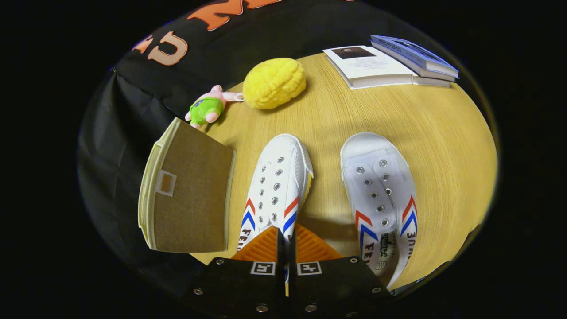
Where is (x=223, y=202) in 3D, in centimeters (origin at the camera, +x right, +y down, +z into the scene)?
(-12.8, 8.6, 26.5)

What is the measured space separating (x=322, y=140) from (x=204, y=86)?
88.0cm

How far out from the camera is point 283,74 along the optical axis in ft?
0.728

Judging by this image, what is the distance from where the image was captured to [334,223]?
0.179 m

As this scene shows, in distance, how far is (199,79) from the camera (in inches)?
23.41

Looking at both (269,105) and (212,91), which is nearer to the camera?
(269,105)

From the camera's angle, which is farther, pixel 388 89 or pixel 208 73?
pixel 208 73

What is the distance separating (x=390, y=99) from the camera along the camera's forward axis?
0.611 feet

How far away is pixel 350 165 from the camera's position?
0.156 meters

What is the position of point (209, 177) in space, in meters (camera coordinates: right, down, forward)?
(-0.146, 0.025, 0.244)

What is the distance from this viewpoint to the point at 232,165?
0.311m

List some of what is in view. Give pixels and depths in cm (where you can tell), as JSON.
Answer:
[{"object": "round wooden table", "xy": [442, 146]}, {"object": "brown fabric storage box", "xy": [188, 194], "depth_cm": 19.4}, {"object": "yellow fluffy plush", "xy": [274, 83], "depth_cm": 22.8}]

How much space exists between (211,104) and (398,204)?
53.1 centimetres

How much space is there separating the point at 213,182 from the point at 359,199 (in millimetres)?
245

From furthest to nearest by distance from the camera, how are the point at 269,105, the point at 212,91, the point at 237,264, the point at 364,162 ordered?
the point at 212,91 → the point at 269,105 → the point at 364,162 → the point at 237,264

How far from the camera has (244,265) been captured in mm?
61

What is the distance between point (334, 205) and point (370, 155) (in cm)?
9.2

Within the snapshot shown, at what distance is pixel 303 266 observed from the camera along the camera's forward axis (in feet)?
0.205
